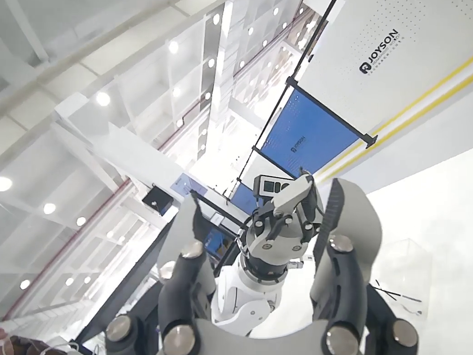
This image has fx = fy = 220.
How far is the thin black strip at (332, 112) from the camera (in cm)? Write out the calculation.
True span ≈ 101.1 cm
Opposite edges: (288, 78), (372, 143)
Apparent span = √((372 - 288)² + (143 - 78)²) = 106 px
Depth = focal length · true span / apparent span = 220 · 101.1 / 106 = 209.8 cm
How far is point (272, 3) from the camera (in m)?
4.897
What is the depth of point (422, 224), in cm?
35.3
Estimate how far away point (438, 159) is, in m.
1.206
